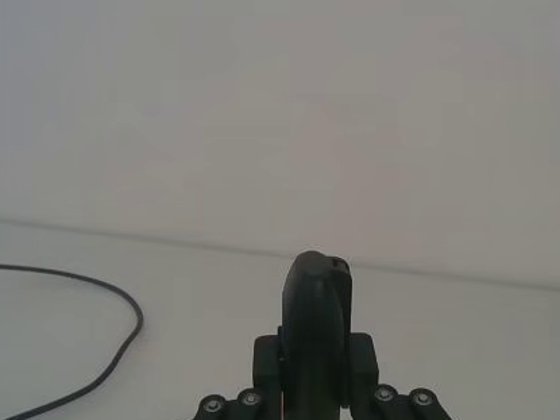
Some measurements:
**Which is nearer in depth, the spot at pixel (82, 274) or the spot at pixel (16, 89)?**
the spot at pixel (82, 274)

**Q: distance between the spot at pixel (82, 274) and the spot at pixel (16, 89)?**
22.6 centimeters

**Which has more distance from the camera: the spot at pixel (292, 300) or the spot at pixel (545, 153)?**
the spot at pixel (545, 153)

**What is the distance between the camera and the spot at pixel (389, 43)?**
45.0 centimeters

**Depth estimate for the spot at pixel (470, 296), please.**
44.4 centimeters

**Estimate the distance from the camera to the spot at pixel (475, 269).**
50.2 centimeters

